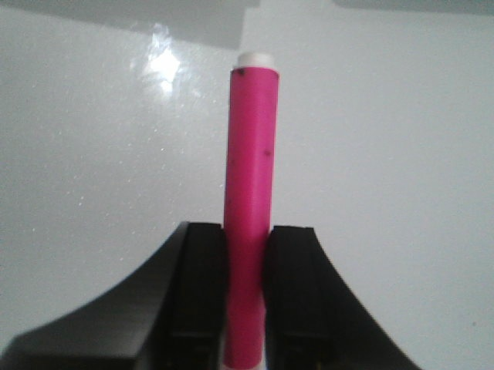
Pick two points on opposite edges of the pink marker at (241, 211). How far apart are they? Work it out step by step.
Real span ≈ 1.4 cm
Endpoints: (224, 210), (270, 213)
Span in the image = sqrt((270 - 224)^2 + (213 - 210)^2) = 46 px
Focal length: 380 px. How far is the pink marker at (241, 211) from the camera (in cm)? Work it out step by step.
Depth = focal length * real span / span in the image = 380 * 1.4 / 46 = 11.6 cm
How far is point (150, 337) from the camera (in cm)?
6.6
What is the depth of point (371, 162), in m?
0.226
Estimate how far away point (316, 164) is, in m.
0.222
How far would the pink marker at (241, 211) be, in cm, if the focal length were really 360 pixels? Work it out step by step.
Depth = focal length * real span / span in the image = 360 * 1.4 / 46 = 11.0 cm
